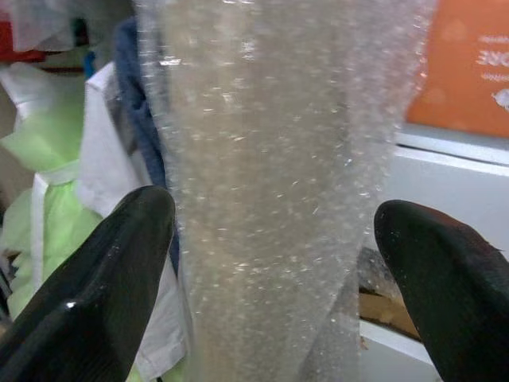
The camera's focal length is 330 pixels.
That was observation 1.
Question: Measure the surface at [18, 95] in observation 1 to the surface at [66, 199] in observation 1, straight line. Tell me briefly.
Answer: About 18.7 cm, straight-line.

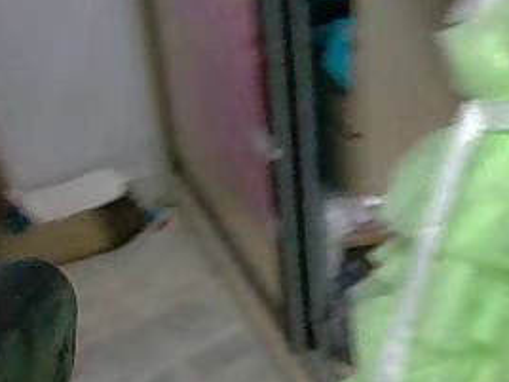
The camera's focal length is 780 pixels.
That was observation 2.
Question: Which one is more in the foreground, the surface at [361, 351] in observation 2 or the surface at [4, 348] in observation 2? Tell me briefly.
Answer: The surface at [4, 348] in observation 2 is closer to the camera.

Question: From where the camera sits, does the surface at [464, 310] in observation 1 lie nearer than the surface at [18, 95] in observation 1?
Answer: Yes

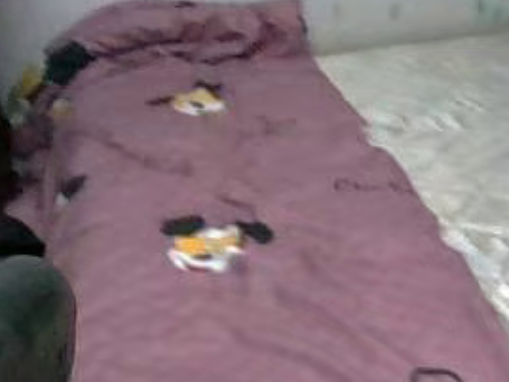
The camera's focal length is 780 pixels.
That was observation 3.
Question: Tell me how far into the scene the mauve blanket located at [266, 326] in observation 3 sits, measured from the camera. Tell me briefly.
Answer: The camera is 73.7 cm from the mauve blanket located at [266, 326] in observation 3.

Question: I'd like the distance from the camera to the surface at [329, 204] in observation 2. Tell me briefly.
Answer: I'd say 113.5 cm.

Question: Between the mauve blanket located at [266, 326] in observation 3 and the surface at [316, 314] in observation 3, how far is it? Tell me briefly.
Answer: approx 4.9 cm

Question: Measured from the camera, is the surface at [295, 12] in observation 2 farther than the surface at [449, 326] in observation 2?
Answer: Yes

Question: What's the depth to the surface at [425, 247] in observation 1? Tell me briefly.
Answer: It's roughly 7.6 cm from the lens.

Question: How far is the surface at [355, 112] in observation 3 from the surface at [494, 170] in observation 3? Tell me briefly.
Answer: Roughly 25.7 cm in a straight line.

